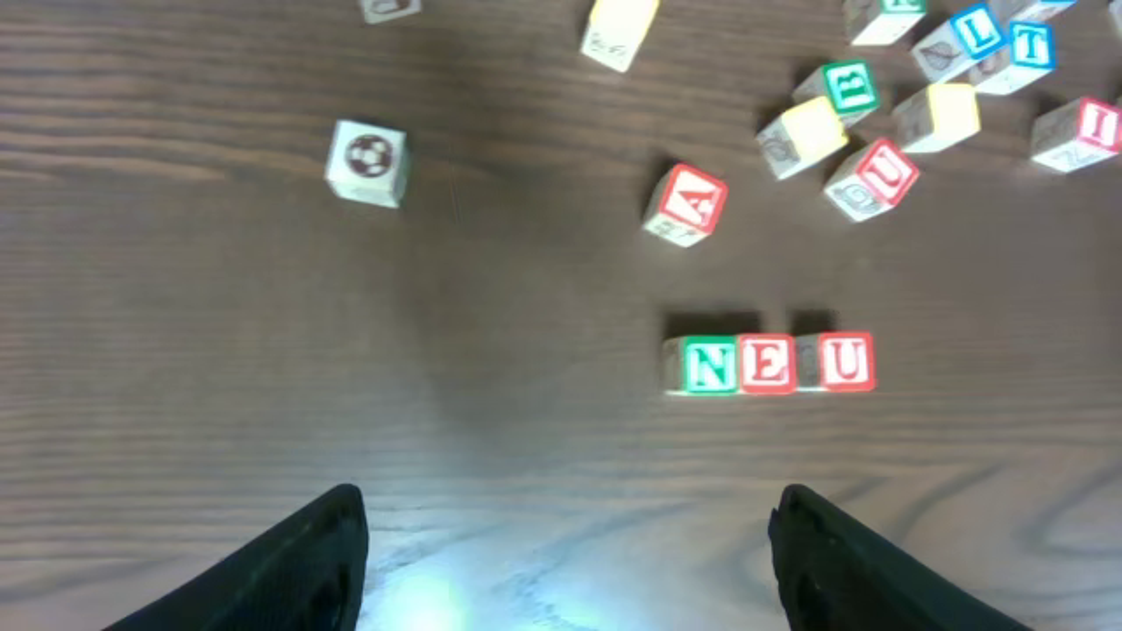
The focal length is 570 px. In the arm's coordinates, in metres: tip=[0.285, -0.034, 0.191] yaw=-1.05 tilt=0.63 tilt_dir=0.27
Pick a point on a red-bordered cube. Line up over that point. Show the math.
Red-bordered cube: at (765, 351)
Where the gripper would land: (491, 440)
Gap right in the image ≈ 0.135 m
Gap up in the image ≈ 0.046 m
Image right, in the arm's axes = (cos(yaw), sin(yaw)) = (cos(-1.05), sin(-1.05)) = (0.498, -0.867)
Image up, in the arm's axes = (-sin(yaw), cos(yaw)) = (0.867, 0.498)
Move = gap right × image right + gap up × image up = 0.135 × (0.498, -0.867) + 0.046 × (0.867, 0.498) = (0.107, -0.094) m
New position = tip + move = (0.285, -0.034) + (0.107, -0.094) = (0.392, -0.128) m
Length of the move = √(0.107² + (-0.094)²) = 0.142 m
Lined up to begin with (within 0.02 m)? 0.142 ≥ 0.02, so no
